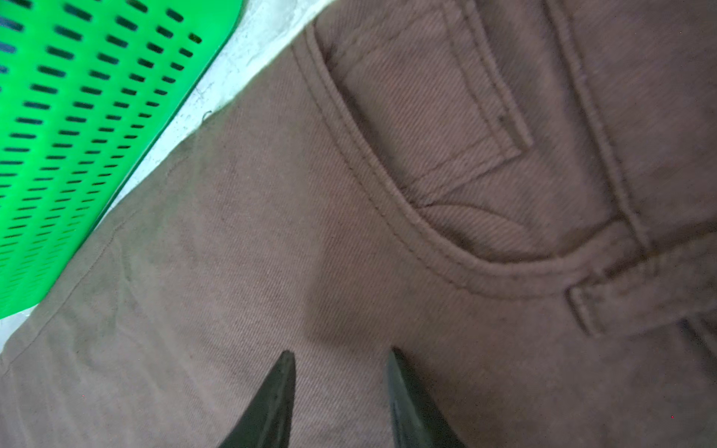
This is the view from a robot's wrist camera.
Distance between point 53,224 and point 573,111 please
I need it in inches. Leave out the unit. 9.6
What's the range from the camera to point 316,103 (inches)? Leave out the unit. 3.9
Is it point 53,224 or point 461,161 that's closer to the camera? point 461,161
